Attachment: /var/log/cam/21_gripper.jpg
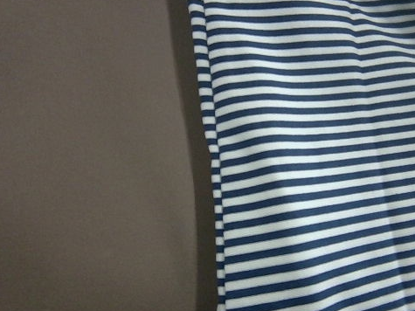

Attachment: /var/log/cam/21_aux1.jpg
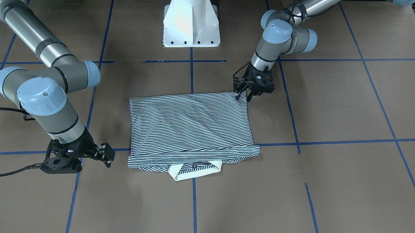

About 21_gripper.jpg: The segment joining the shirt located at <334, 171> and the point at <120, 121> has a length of 9.7 centimetres.
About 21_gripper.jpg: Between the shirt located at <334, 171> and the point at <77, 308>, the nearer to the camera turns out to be the point at <77, 308>.
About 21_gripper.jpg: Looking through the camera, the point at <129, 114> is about 17.6 centimetres away.
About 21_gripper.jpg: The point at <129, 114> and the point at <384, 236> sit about 12.6 centimetres from each other.
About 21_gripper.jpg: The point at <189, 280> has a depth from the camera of 16.3 centimetres.
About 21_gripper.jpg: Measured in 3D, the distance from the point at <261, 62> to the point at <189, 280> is 9.9 centimetres.
